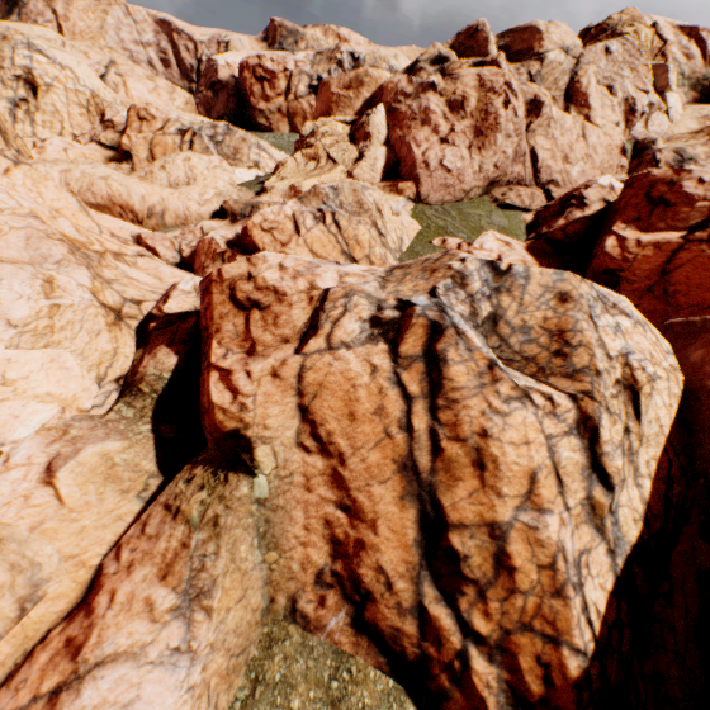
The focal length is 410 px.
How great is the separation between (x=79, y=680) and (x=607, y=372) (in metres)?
10.7

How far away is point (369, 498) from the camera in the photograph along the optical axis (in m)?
7.82

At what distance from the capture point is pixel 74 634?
655 cm

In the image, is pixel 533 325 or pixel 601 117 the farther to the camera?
pixel 601 117

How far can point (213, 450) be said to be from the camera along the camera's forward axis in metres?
8.87

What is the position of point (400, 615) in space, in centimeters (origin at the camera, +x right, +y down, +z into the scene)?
(83, 486, 749)

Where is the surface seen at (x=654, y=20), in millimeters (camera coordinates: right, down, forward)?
(23800, -26565, 33727)

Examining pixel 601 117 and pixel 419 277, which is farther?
pixel 601 117

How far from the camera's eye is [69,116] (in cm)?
4208

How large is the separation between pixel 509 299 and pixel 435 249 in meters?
8.66

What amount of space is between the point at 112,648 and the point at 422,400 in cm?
660

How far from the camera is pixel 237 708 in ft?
22.3

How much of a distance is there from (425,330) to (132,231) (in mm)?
14418

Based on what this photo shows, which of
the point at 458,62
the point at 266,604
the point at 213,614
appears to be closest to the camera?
the point at 213,614

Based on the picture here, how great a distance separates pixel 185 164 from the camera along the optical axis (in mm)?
20404

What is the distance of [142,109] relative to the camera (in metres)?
35.9

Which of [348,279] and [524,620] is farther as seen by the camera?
[348,279]

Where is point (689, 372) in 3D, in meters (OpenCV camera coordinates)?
(8.67, 0.46, 10.84)

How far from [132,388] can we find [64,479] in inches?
109

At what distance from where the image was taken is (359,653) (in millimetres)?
7645

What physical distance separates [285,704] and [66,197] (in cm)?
1761

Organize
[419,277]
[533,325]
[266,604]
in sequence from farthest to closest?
[419,277], [533,325], [266,604]

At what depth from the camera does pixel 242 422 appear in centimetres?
823
